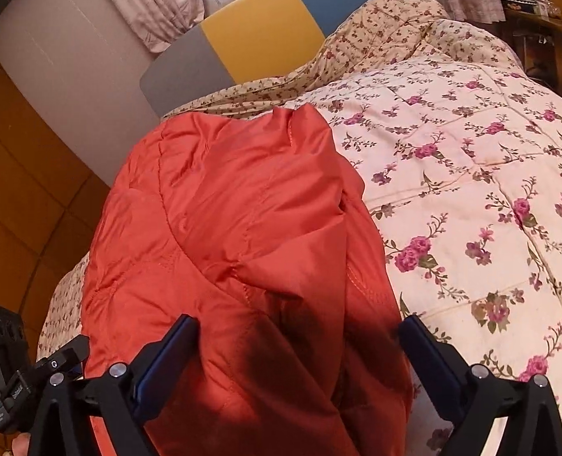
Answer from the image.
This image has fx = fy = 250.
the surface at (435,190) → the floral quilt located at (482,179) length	47 millimetres
